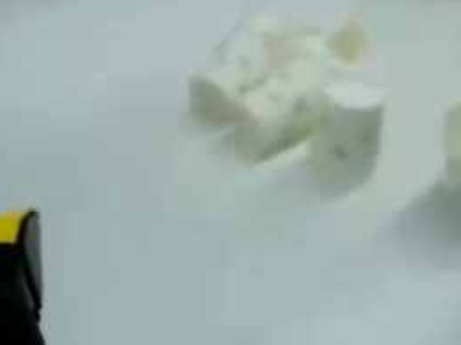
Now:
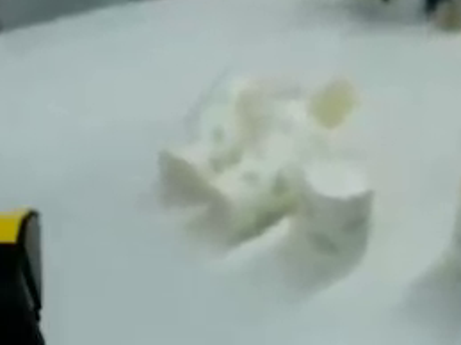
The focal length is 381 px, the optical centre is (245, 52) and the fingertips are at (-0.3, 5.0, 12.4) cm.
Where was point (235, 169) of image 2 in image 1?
[261, 91]
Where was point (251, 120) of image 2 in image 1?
[274, 56]
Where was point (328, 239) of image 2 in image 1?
[345, 150]
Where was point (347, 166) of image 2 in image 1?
[363, 86]
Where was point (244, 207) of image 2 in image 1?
[268, 125]
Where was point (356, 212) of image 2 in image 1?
[370, 124]
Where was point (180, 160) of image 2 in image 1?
[210, 83]
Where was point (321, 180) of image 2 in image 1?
[340, 94]
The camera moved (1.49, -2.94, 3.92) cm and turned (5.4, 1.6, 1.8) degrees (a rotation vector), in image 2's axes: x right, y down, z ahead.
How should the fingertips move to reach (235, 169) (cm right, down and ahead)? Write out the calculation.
Same point in image 1: (261, 91)
Lens distortion: too large to triangulate
Depth by eye ≈ 30.9 cm
Right of the camera ≈ -0.8 cm
Down from the camera ≈ 9.9 cm
From the fingertips = (right, down, depth) - fingertips = (-0.8, 9.9, 30.9) - (-0.3, 5.0, 12.4) = (-0.5, 4.9, 18.5) cm
Is that point where the fingertips would close? no
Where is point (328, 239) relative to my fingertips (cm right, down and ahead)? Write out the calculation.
Same point in image 1: (345, 150)
Lens distortion: too large to triangulate
Depth by eye ≈ 24.7 cm
Right of the camera ≈ 6.0 cm
Down from the camera ≈ 13.5 cm
From the fingertips = (right, down, depth) - fingertips = (6.0, 13.5, 24.7) - (-0.3, 5.0, 12.4) = (6.3, 8.5, 12.3) cm
Is that point where the fingertips would close? no
